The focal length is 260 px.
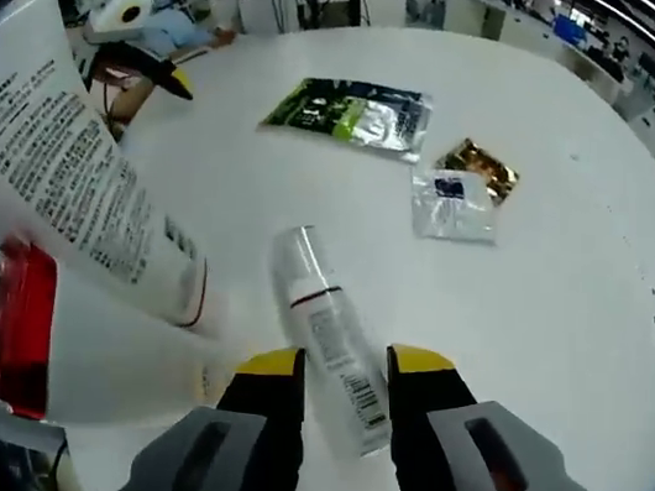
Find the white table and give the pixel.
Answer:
(572, 294)

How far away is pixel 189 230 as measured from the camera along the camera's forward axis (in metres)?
0.18

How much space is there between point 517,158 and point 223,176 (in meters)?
0.28

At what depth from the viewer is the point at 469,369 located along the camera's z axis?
12.2 cm

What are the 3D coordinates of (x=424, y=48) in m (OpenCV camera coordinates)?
(0.170, -0.357, 0.353)

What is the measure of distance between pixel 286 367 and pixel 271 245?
93mm

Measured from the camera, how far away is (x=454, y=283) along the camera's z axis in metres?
0.15

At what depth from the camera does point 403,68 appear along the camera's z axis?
0.30 metres

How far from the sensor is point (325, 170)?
0.661 ft

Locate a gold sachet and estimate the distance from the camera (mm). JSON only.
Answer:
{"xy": [482, 166], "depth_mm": 194}

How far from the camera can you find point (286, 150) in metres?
0.22

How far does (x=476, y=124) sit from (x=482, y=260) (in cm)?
16.9

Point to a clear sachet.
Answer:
[455,203]

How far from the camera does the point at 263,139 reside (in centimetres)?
22.9

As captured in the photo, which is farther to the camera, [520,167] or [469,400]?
[520,167]

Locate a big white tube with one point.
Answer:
[72,189]

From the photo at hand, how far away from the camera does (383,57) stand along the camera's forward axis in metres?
0.32

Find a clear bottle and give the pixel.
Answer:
(325,330)

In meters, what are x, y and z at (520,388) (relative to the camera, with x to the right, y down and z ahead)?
(0.115, 0.090, 0.109)

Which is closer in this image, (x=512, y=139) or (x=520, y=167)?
(x=520, y=167)

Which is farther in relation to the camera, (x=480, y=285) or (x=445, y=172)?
(x=445, y=172)

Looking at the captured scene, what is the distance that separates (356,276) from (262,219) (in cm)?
7.8
